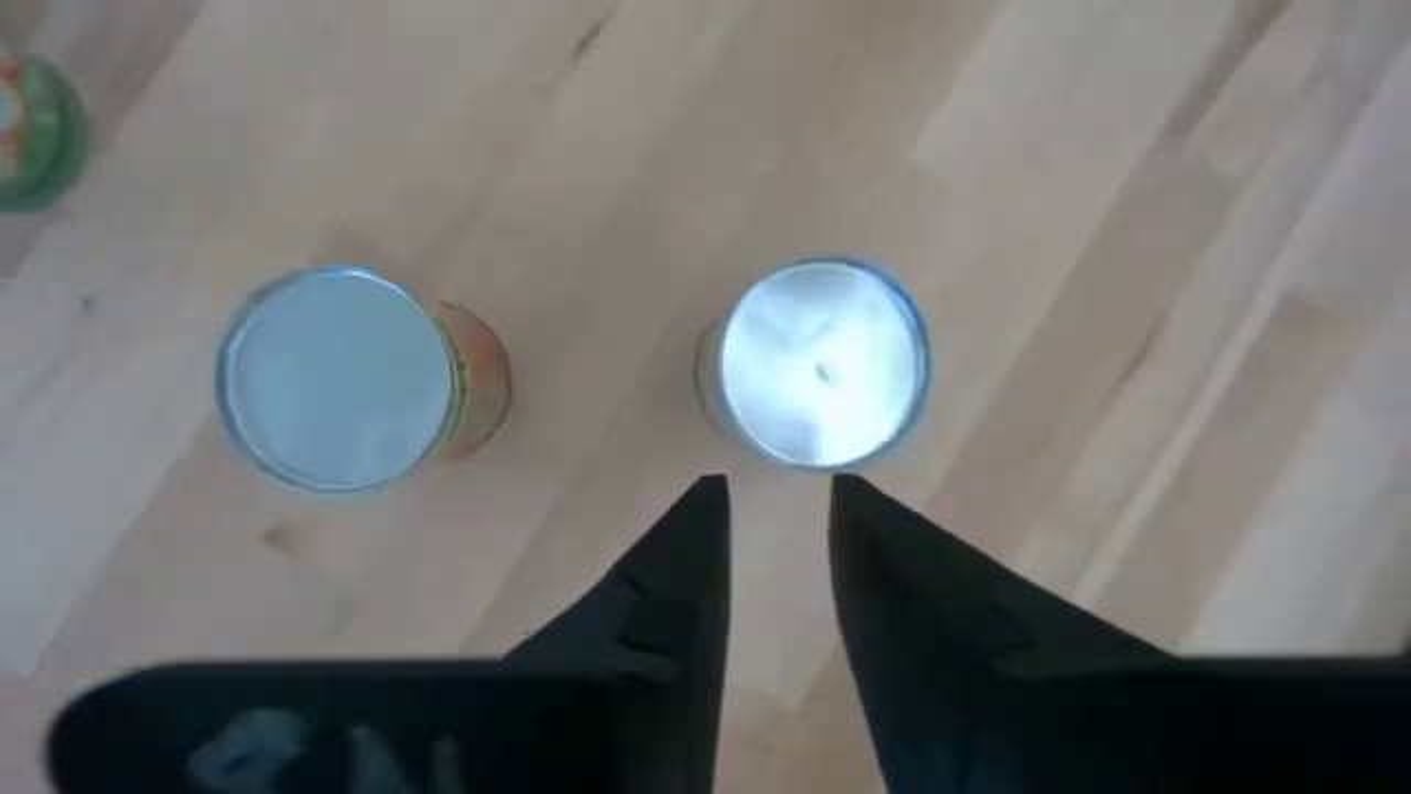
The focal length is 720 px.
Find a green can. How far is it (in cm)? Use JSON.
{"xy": [40, 106], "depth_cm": 27.3}
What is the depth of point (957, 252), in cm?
32.5
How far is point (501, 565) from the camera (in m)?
0.308
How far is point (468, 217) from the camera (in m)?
0.306
